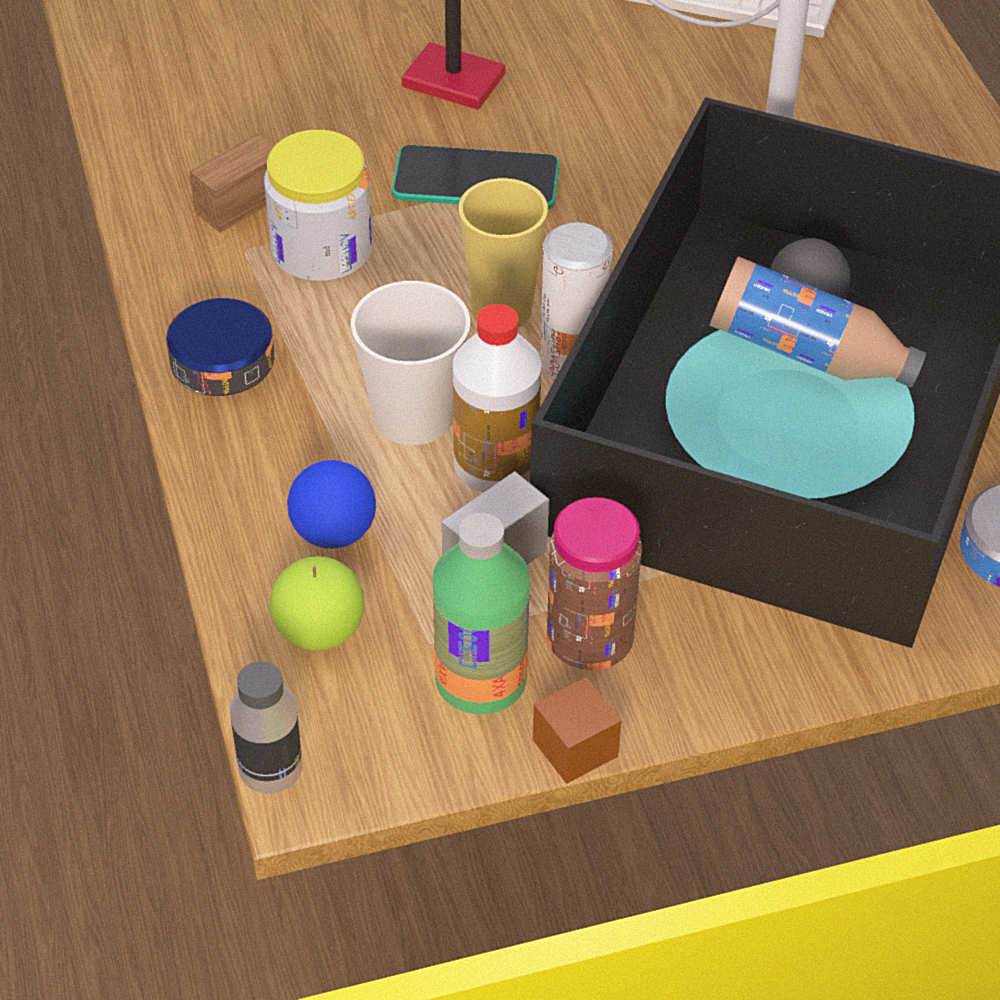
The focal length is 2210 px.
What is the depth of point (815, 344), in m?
1.727
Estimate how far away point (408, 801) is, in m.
1.521
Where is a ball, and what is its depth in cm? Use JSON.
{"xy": [331, 504], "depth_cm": 162.0}
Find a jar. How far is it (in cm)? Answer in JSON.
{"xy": [593, 583], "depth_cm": 151.3}
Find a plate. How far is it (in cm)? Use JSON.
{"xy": [785, 419], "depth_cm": 175.0}
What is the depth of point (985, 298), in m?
1.848
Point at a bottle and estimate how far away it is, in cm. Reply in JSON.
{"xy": [481, 619], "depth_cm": 148.6}
